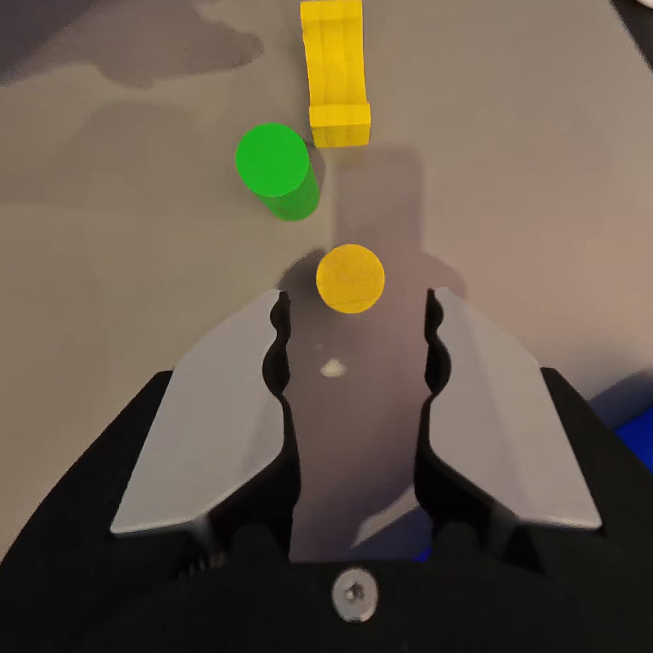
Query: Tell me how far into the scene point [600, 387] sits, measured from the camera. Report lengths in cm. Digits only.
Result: 23.0
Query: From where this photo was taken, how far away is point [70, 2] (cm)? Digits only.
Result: 22.9
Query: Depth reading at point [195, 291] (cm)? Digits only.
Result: 24.1
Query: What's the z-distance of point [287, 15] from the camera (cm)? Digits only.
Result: 22.2
